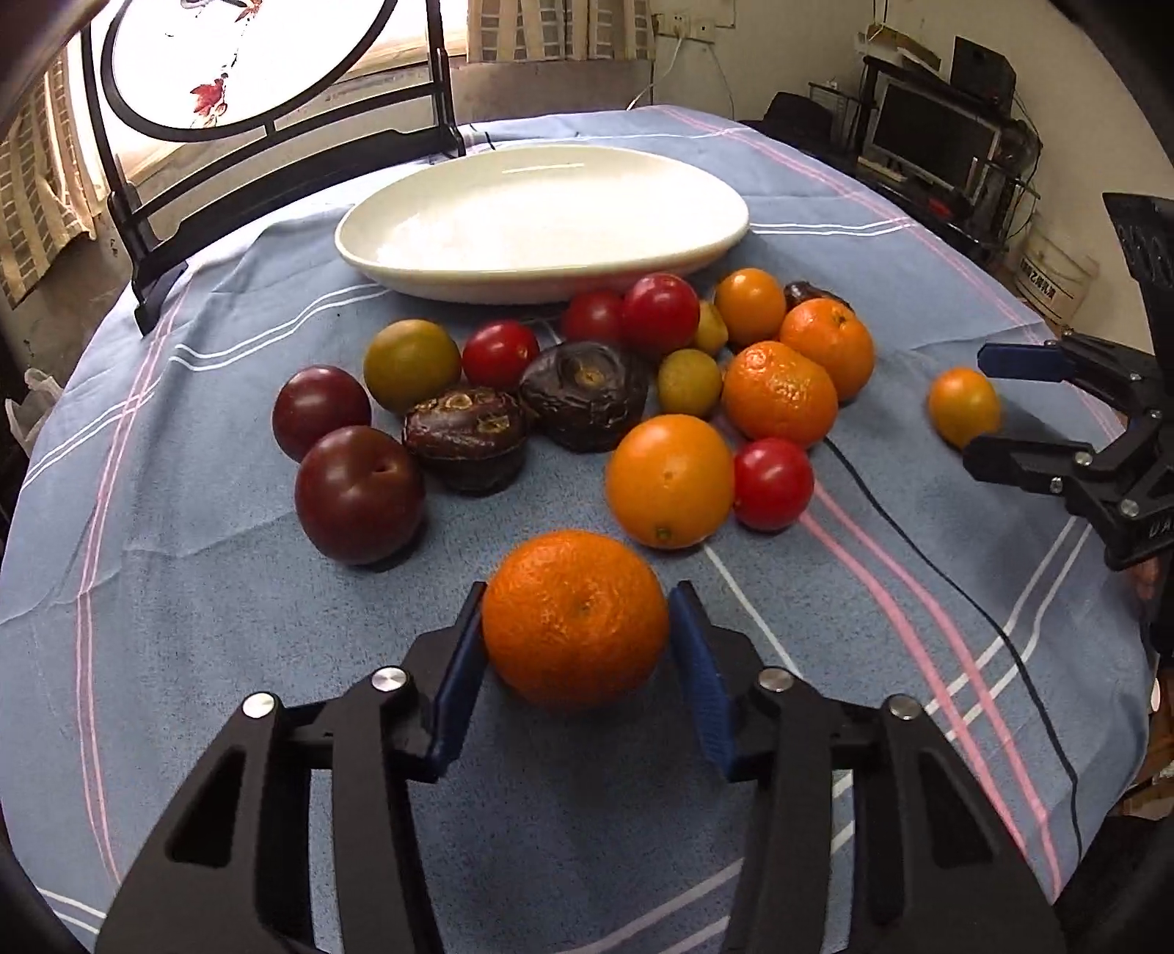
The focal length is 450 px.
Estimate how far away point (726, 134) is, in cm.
45.9
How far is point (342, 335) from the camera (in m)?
0.20
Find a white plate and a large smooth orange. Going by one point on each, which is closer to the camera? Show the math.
White plate: pixel (523, 223), depth ~ 26.2 cm
Large smooth orange: pixel (670, 472), depth ~ 11.8 cm
Comparison: 11.8 < 26.2
Closer: large smooth orange
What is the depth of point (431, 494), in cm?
14.9
